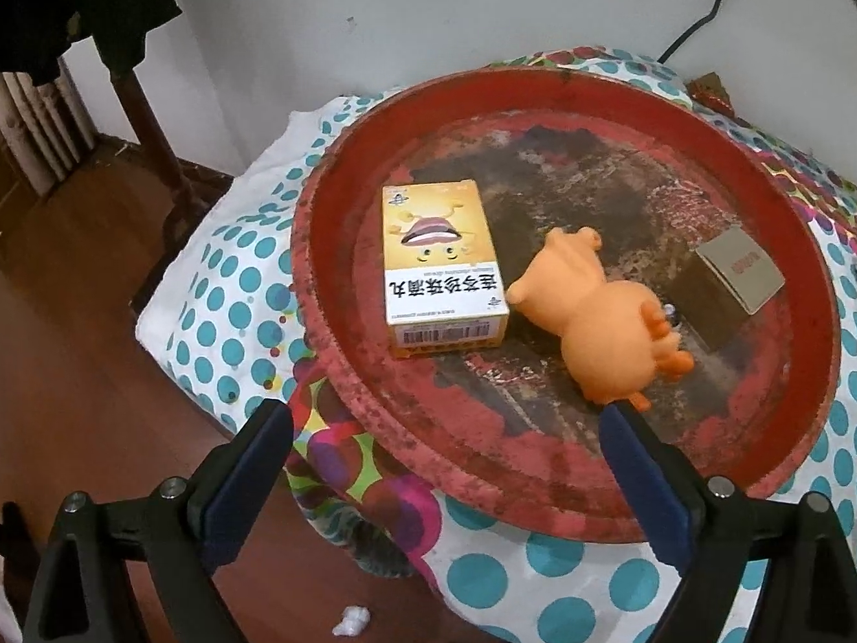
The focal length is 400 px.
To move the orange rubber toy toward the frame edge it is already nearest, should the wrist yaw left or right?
left
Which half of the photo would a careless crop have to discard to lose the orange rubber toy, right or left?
right
